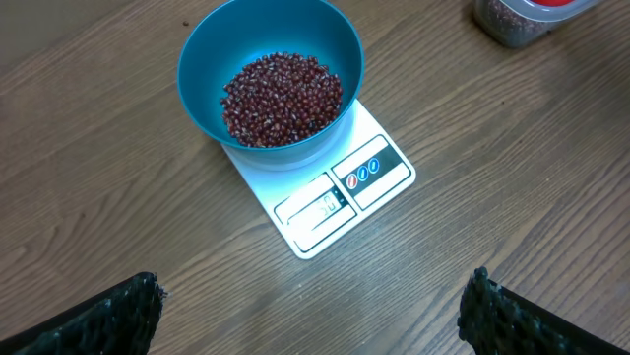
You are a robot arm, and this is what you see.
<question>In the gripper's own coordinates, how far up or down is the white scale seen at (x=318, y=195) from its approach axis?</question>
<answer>It's 8.9 centimetres down in the gripper's frame.</answer>
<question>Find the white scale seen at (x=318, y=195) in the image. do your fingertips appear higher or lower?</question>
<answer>In the image, the fingertips appear lower than the white scale seen at (x=318, y=195).</answer>
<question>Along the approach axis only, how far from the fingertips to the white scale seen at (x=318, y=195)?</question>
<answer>Estimated 21.8 centimetres.</answer>
